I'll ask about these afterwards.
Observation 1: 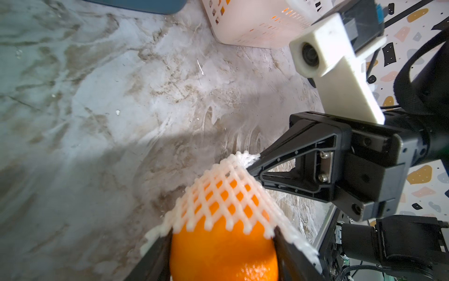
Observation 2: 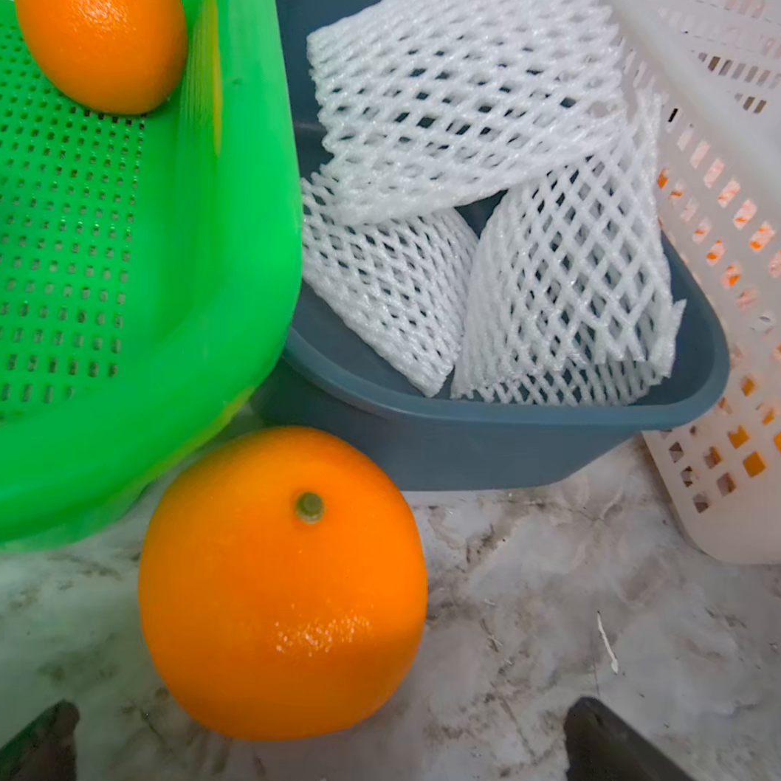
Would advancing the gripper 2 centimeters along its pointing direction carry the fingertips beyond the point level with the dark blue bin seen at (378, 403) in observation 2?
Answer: No
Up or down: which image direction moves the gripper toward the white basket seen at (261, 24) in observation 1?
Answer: Up
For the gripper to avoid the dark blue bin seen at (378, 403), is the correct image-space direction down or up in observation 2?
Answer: Down
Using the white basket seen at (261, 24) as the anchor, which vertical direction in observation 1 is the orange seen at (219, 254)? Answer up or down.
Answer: Down
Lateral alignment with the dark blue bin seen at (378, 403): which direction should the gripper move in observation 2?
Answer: Right
